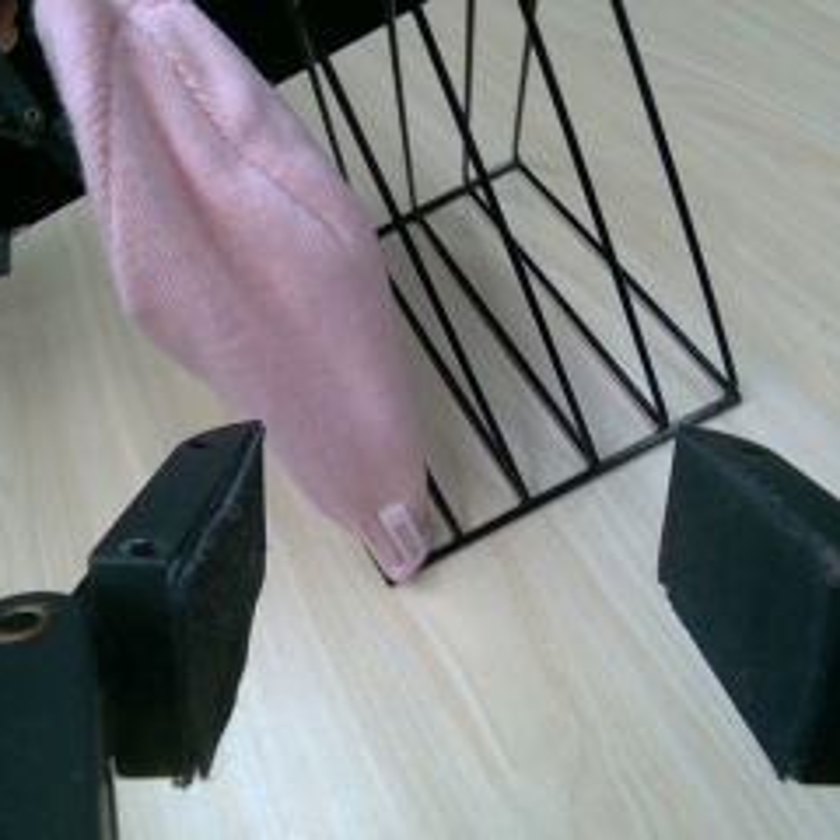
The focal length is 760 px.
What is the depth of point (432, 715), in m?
0.274
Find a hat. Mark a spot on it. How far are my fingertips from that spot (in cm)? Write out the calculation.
Where the fingertips would meet: pixel (451, 464), depth ≈ 11.2 cm
Hat: pixel (246, 299), depth ≈ 21.2 cm
Forward = object depth - fingertip depth = 21.2 - 11.2 = 10.0 cm
Right of the fingertips ≈ -4.9 cm
Down from the fingertips ≈ -4.0 cm
Straight-line distance = √(forward² + right² + down²) = √(10.0² + (-4.9)² + (-4.0)²) = 11.8 cm
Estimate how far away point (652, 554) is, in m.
0.284
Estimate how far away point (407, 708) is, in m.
0.278
